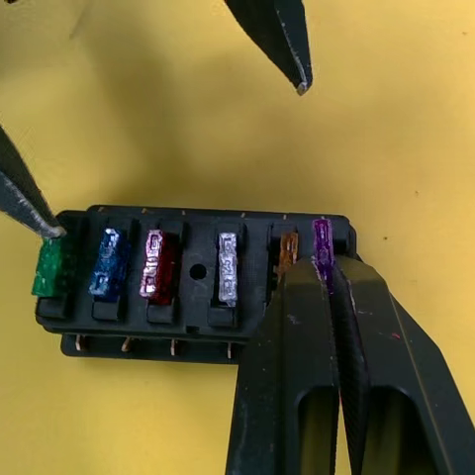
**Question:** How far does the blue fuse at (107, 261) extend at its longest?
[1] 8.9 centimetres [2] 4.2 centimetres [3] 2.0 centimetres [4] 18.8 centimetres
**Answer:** 3

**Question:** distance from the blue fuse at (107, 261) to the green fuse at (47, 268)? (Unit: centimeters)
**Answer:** 1.6 centimetres.

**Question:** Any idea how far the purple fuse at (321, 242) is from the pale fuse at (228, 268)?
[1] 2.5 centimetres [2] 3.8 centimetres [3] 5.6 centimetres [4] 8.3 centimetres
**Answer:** 1

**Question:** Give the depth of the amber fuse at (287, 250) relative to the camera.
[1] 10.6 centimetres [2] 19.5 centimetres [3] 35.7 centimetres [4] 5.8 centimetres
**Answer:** 1

